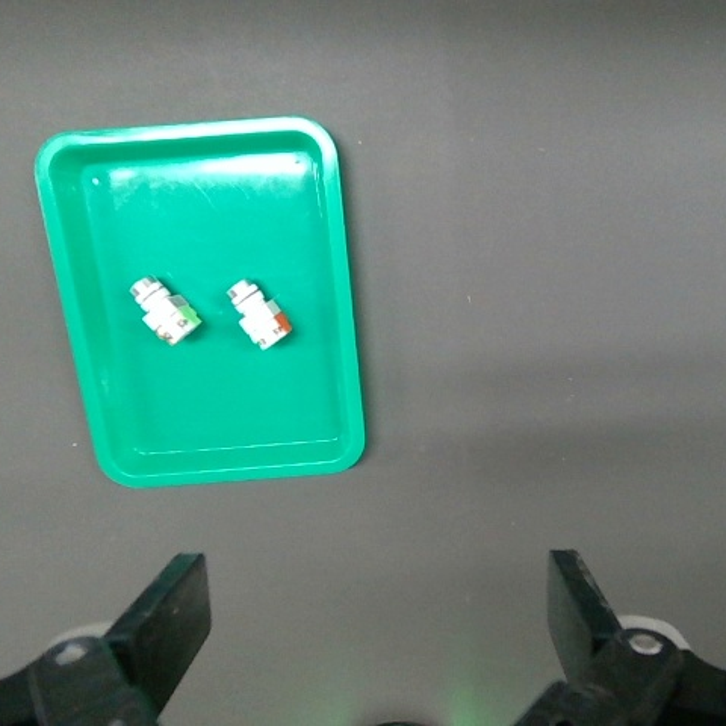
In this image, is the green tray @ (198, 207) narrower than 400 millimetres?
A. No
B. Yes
B. Yes

